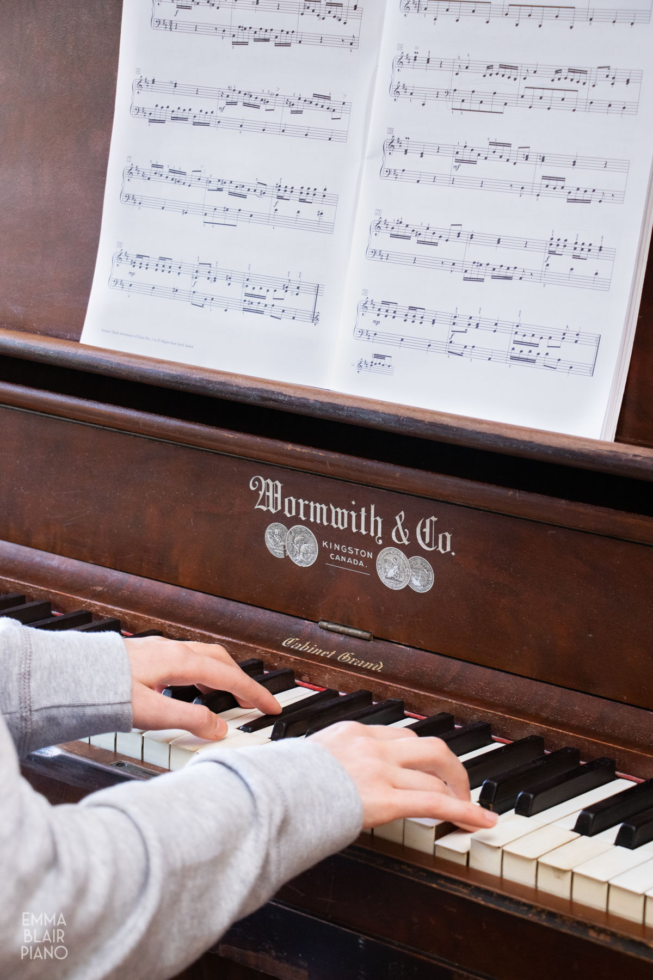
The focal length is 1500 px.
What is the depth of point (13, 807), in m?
0.690
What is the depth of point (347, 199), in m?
1.046
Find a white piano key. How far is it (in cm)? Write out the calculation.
Position in the image: (199, 744)
Endpoints: (170, 753), (268, 739)
Span in the image = sqrt((268 - 170)**2 + (753 - 739)**2) = 99 px
Actual span ~ 6.0 cm
Distance = focal length * actual span / span in the image = 1500 * 6.0 / 99 = 90.9 cm
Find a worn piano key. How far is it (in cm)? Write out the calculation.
Position in the image: (543, 838)
Endpoints: (503, 876), (624, 779)
Span in the image = sqrt((624 - 503)**2 + (876 - 779)**2) = 155 px
Actual span ~ 8.4 cm
Distance = focal length * actual span / span in the image = 1500 * 8.4 / 155 = 81.3 cm
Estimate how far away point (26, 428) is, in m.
1.198
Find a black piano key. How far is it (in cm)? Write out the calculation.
Position in the image: (289, 710)
Endpoints: (241, 730), (337, 691)
Span in the image = sqrt((337 - 241)**2 + (730 - 691)**2) = 104 px
Actual span ~ 6.6 cm
Distance = focal length * actual span / span in the image = 1500 * 6.6 / 104 = 95.2 cm
